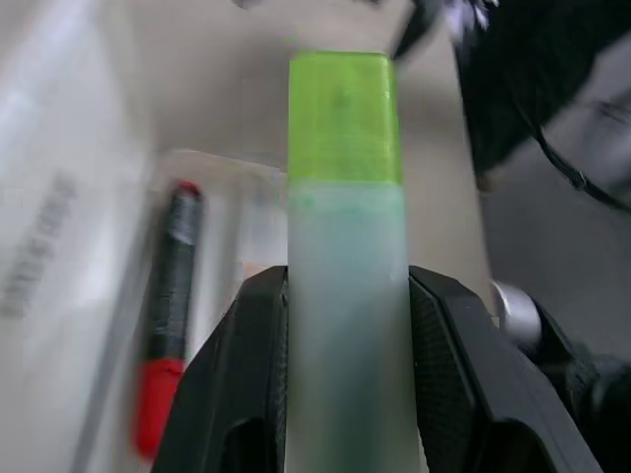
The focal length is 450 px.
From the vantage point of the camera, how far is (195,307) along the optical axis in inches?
8.11

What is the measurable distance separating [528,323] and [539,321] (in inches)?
0.68

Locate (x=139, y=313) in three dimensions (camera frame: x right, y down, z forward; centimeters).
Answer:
(-7.9, 3.4, 20.0)

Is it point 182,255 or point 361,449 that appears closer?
point 361,449

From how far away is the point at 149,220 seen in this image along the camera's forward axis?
8.79 inches

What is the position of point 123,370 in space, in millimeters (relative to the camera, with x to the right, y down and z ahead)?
(-80, 56, 186)

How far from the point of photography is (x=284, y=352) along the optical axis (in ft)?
0.256

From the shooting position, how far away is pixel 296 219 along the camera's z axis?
9.0 centimetres

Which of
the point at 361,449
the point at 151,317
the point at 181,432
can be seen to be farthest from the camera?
the point at 151,317

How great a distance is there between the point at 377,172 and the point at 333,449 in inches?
2.07

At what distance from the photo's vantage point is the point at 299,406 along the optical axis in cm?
8.1

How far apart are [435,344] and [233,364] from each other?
0.104ft

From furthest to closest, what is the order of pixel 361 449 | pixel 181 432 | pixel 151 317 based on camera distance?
pixel 151 317 > pixel 361 449 > pixel 181 432

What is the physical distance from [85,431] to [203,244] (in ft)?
0.311

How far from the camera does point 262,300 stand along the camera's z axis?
0.077 meters

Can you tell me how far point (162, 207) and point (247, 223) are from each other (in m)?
0.044

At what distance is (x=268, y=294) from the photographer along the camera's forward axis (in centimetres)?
7.9

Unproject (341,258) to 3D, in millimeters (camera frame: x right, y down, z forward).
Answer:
(5, 4, 85)

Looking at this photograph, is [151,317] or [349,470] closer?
[349,470]

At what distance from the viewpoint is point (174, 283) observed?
200mm

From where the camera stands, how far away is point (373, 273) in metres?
0.085

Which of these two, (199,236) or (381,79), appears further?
(199,236)

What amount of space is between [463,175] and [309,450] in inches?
9.97
